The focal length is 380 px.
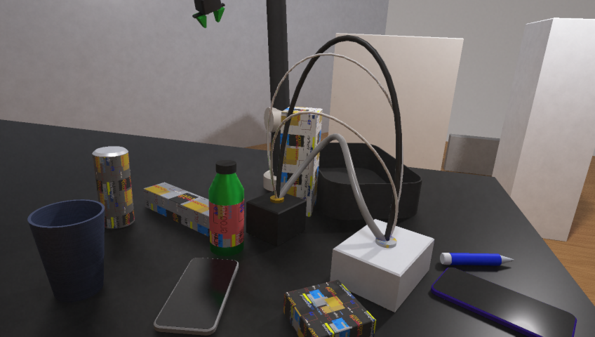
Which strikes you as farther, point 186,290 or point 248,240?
point 248,240

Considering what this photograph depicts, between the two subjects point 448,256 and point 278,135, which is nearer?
point 448,256

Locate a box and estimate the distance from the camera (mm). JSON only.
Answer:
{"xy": [299, 152], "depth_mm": 687}

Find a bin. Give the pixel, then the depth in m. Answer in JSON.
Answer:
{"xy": [366, 171], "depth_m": 0.996}

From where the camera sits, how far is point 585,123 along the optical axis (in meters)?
2.096

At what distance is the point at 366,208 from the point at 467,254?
0.188 meters

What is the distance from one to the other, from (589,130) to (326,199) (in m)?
2.112

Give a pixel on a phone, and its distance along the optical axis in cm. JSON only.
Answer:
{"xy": [198, 298], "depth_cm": 46.5}

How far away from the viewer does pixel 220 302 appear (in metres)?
0.458

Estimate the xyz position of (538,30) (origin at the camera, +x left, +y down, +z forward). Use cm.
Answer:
(-140.3, -80.3, 218.6)

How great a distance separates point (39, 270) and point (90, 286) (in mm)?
112

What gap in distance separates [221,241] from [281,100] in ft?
1.125

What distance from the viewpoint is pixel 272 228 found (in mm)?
603

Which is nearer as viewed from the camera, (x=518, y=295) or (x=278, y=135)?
(x=518, y=295)

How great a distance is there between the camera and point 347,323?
0.405 meters

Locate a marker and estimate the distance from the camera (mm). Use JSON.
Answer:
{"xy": [473, 259], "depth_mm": 574}

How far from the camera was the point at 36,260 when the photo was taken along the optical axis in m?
0.538

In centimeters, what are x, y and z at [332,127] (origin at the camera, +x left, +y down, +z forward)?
(-22.4, -26.4, 241.9)

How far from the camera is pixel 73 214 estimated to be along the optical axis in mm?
487

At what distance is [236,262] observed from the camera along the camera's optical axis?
1.788 feet

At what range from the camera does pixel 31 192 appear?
0.766 meters
